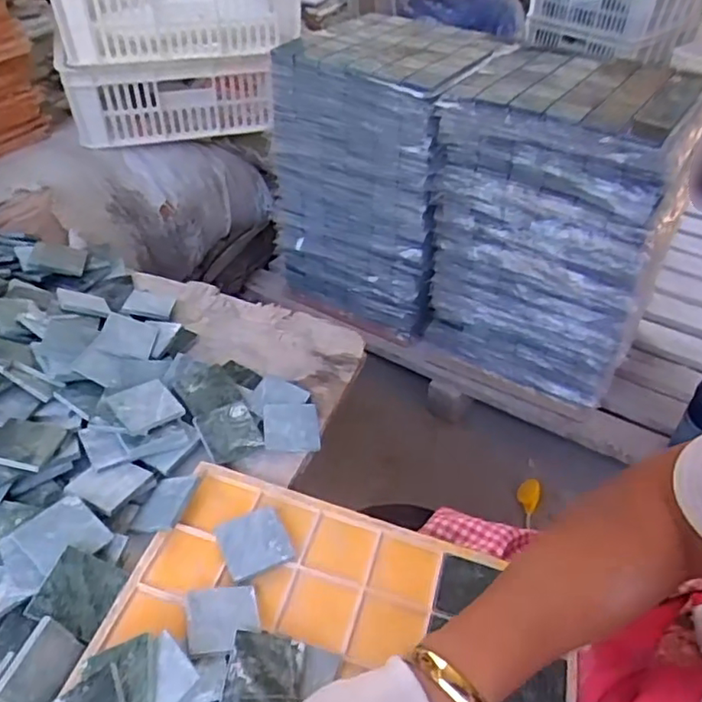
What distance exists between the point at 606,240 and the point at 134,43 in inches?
36.31

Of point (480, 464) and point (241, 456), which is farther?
point (480, 464)

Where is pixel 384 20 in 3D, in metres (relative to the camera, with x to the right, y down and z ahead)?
(0.071, -0.699, 1.299)

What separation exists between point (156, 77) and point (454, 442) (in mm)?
906

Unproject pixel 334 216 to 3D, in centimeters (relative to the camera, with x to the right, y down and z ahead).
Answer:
(-3.3, -26.8, 122.6)

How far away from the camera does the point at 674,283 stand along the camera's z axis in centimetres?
149.8

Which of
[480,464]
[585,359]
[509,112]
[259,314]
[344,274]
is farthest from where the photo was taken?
[344,274]

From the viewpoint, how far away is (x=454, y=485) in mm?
1117

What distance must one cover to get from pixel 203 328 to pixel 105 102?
28.37 inches

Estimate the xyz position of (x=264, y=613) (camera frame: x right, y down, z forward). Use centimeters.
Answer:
(-6.3, 19.2, 44.7)

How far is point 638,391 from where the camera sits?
3.773ft

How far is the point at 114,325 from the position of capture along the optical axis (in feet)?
1.930

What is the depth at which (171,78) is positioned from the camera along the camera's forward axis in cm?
121.6

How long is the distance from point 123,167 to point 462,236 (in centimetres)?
65.0

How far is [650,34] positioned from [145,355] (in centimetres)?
183.0

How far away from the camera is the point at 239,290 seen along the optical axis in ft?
4.720

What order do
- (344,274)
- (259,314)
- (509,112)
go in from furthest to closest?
(344,274) → (509,112) → (259,314)

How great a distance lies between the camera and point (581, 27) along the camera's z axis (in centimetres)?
191.9

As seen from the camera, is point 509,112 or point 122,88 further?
point 122,88

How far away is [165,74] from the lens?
3.933ft

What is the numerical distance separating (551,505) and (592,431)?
0.484 feet

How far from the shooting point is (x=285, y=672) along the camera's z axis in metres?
0.395

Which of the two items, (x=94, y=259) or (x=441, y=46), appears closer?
(x=94, y=259)
